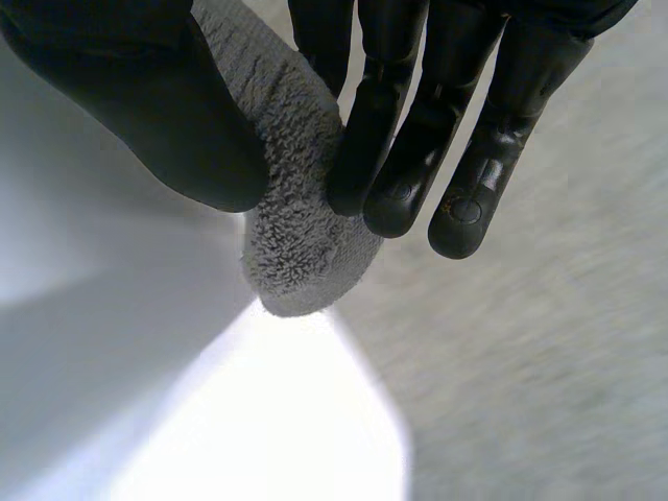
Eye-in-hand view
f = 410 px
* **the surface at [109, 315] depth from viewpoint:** 28.1 centimetres
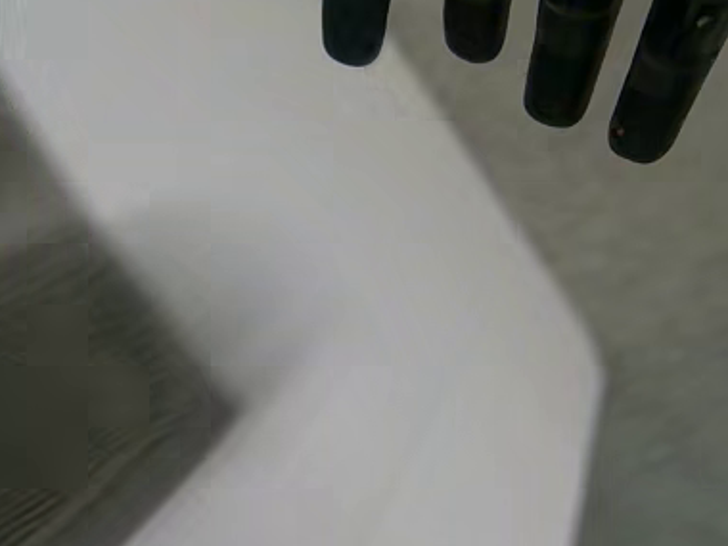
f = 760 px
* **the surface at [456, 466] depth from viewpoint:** 38.4 centimetres
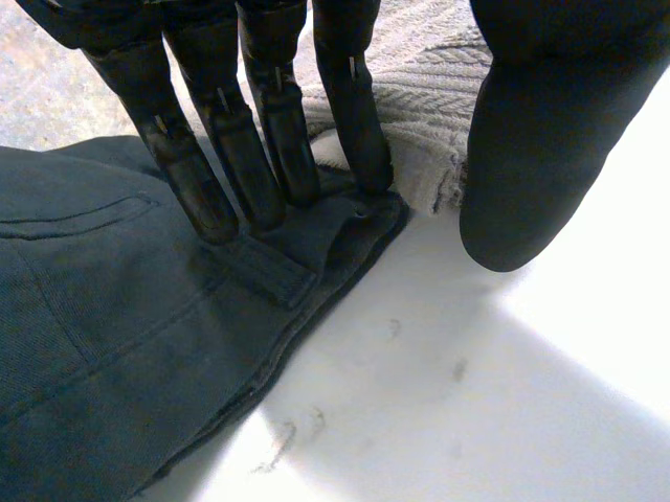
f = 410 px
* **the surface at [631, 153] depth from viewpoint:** 12.2 centimetres
